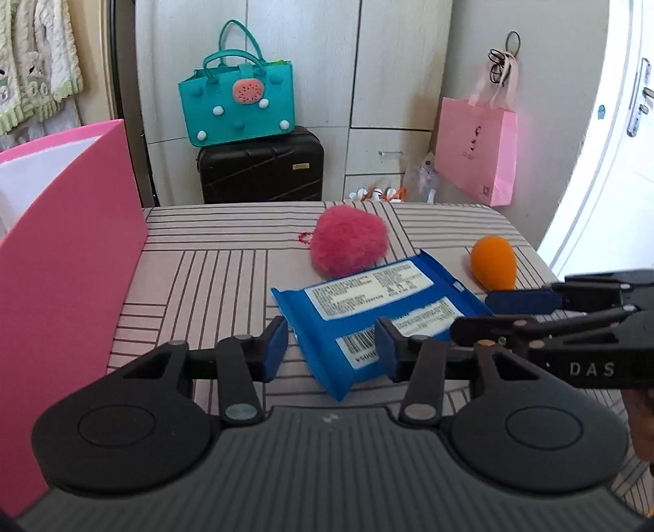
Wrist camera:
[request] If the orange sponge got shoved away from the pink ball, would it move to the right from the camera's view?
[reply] Yes.
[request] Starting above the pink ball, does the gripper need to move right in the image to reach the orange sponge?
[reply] Yes.
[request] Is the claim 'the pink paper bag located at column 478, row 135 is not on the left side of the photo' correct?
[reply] Yes.
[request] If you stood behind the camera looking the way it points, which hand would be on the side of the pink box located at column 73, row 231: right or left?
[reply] Left.
